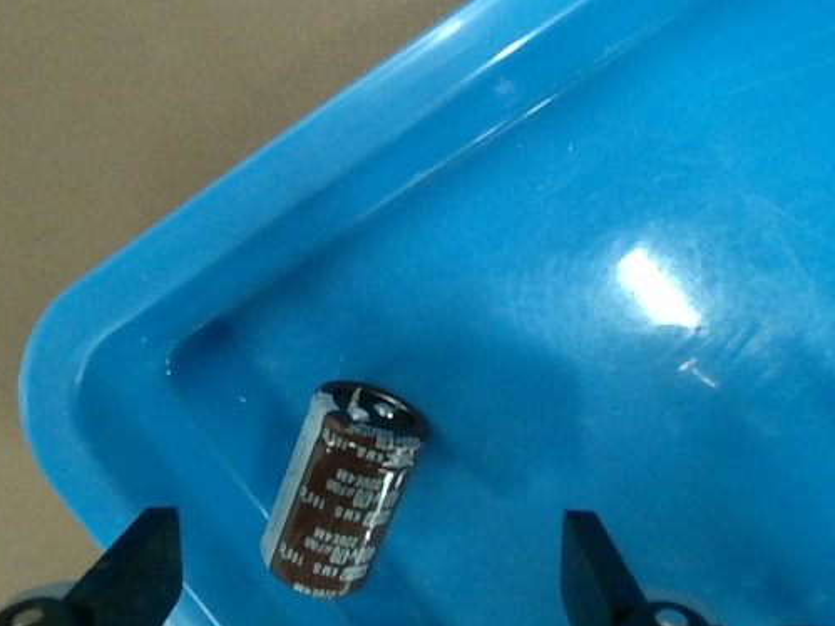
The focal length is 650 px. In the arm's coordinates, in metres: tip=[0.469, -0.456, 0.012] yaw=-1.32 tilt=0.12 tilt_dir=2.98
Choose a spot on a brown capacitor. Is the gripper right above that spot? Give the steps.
Brown capacitor: at (345, 491)
Where the gripper would land: (371, 547)
Gap right in the image ≈ -0.004 m
Gap up in the image ≈ 0.021 m
Image right, in the arm's axes = (cos(yaw), sin(yaw)) = (cos(-1.32), sin(-1.32)) = (0.248, -0.969)
Image up, in the arm's axes = (-sin(yaw), cos(yaw)) = (0.969, 0.248)
Move = gap right × image right + gap up × image up = -0.004 × (0.248, -0.969) + 0.021 × (0.969, 0.248) = (0.019, 0.009) m
Target = tip + move = (0.469, -0.456) + (0.019, 0.009) = (0.488, -0.447) m
Length of the move = √(0.019² + 0.009²) = 0.021 m
Lined up (within 0.02 m)? 0.021 ≥ 0.02, so no
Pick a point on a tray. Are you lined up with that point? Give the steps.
Tray: at (373, 144)
Where the gripper would land: (371, 547)
Gap right in the image ≈ 0.005 m
Gap up in the image ≈ 0.098 m
Image right, in the arm's axes = (cos(yaw), sin(yaw)) = (cos(-1.32), sin(-1.32)) = (0.248, -0.969)
Image up, in the arm's axes = (-sin(yaw), cos(yaw)) = (0.969, 0.248)
Move = gap right × image right + gap up × image up = 0.005 × (0.248, -0.969) + 0.098 × (0.969, 0.248) = (0.096, 0.019) m
Target = tip + move = (0.469, -0.456) + (0.096, 0.019) = (0.565, -0.437) m
Length of the move = √(0.096² + 0.019²) = 0.098 m
Lined up (within 0.02 m)? 0.098 ≥ 0.02, so no
